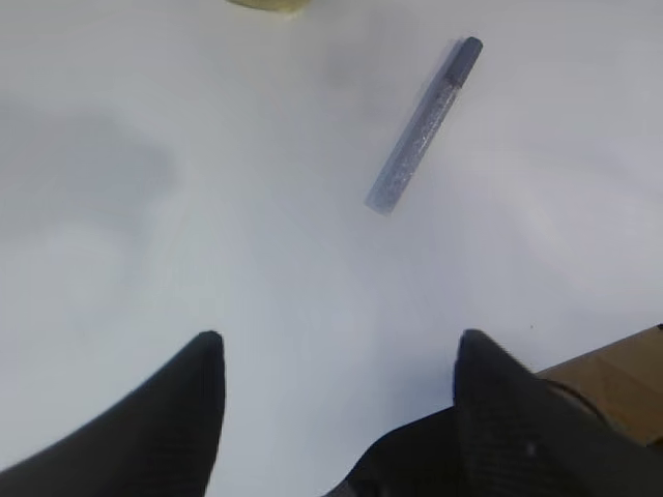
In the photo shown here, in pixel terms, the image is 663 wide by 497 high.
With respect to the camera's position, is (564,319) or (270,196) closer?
(270,196)

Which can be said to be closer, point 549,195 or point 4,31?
point 4,31

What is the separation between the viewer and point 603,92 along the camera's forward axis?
1.226ft

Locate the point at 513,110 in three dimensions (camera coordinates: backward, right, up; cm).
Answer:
(-35.7, 12.6, 8.4)

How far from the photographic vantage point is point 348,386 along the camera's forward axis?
1.097ft

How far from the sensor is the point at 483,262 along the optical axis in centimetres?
35.5

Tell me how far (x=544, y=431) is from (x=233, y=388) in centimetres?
26.5

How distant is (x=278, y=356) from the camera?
32.3cm

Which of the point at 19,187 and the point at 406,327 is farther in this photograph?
the point at 406,327

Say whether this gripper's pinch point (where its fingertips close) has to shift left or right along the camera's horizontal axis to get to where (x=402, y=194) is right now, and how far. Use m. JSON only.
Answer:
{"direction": "right", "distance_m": 0.045}

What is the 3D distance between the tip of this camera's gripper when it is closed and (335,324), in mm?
212

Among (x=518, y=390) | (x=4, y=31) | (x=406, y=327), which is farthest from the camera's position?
(x=406, y=327)

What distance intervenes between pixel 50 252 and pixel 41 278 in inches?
0.60

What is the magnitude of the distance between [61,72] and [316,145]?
0.150 m

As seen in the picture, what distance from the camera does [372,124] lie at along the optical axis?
333mm

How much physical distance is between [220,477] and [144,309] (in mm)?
115

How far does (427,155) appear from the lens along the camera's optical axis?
1.125ft

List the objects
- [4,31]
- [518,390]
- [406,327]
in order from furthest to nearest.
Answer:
[406,327] → [4,31] → [518,390]

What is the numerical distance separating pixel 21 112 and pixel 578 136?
1.179 ft

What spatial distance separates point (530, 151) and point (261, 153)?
0.190 metres

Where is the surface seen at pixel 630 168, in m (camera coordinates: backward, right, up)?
(-0.382, 0.222, 0.047)

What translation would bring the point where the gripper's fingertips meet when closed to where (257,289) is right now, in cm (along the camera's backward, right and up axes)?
(-19.8, -4.9, -0.5)

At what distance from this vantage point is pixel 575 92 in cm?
36.8

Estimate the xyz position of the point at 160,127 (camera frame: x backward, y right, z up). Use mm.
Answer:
(-301, -101, 61)

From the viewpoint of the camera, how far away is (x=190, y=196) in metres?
0.307

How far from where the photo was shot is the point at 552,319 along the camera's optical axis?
0.370m

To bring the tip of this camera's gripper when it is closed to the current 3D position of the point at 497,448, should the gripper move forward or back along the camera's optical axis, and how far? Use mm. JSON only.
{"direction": "back", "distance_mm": 26}
